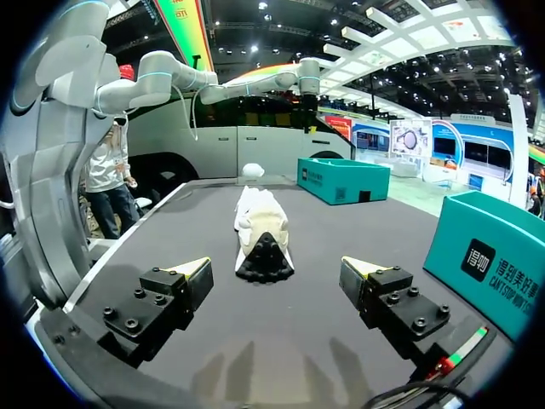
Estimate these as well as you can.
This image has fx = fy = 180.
Q1. Which is closer: the point at (356,64), the point at (375,224)?
A1. Looks like the point at (375,224).

Q2. Which is closer: the point at (331,103), the point at (347,65)?
A2. Looks like the point at (347,65).

Q3. Which is closer: the point at (166,94), the point at (347,48)?
A3. Looks like the point at (166,94).

Q4. Check whether the distance from the camera to the point at (278,164) exceeds 3.6 meters.
A4. no

Q5. Taking depth into account, what's the distance between the point at (278,164) and the point at (347,65)?
A5. Approximately 4.90 meters.

Q6. Please determine how far apart the point at (356,64) and the point at (166,94) are.
A6. ~6.43 meters

